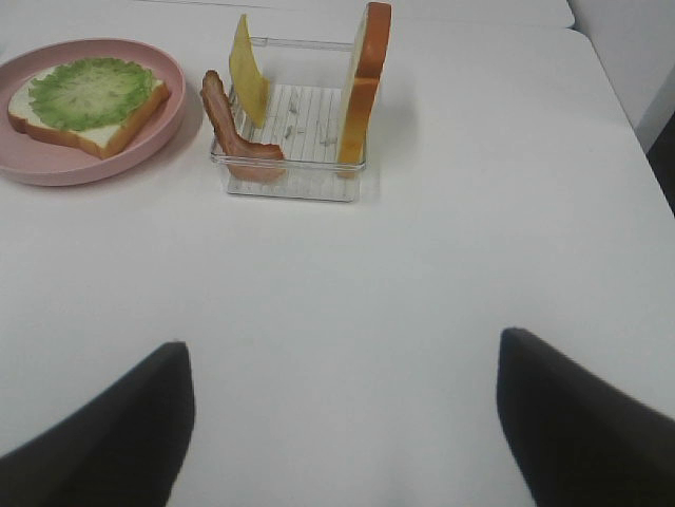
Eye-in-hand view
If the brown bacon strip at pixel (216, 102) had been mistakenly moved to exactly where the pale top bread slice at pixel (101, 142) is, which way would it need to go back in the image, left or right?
Right.
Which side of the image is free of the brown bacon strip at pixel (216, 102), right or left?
Right.
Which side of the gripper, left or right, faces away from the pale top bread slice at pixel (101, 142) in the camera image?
Right.
